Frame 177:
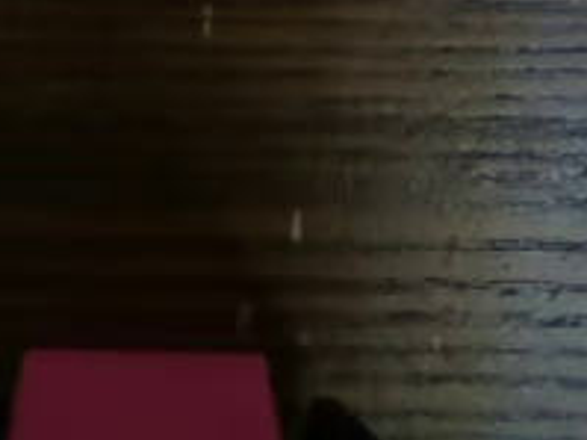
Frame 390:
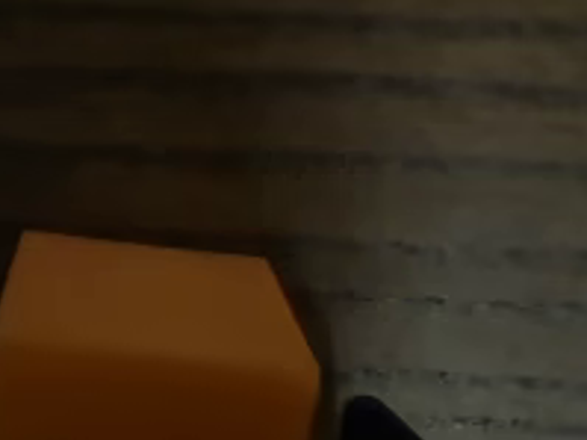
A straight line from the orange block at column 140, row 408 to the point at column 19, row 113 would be 0.04 m long.
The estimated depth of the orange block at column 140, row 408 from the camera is 0.08 m.
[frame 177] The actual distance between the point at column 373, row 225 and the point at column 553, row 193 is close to 0.02 m.
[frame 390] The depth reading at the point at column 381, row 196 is 0.11 m.
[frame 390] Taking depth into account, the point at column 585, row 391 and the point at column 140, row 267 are 0.05 m apart.
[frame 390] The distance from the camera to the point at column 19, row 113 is 0.10 m.
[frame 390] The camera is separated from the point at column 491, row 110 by 0.11 m.
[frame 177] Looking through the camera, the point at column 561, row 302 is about 0.11 m away.
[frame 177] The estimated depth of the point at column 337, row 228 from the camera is 0.10 m.
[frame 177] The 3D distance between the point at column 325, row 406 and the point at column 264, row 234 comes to 0.02 m.
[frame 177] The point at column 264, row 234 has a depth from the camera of 0.10 m.
